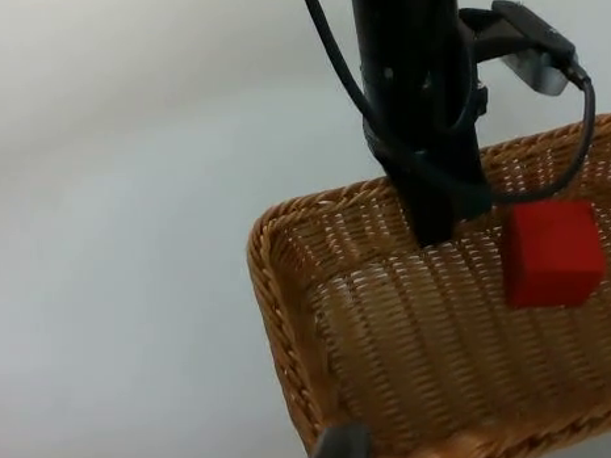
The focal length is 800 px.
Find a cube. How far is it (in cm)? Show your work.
Location: (549, 253)
Opposite edges: (552, 200), (555, 306)
Span in pixels = √((555 − 552)² + (306 − 200)²) = 106 px
True span ≈ 6.7 cm
Distance = focal length × true span / span in pixels = 800 × 6.7 / 106 = 50.6 cm
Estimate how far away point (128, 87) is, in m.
0.592
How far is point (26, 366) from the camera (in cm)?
48.3
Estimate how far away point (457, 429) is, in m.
0.474
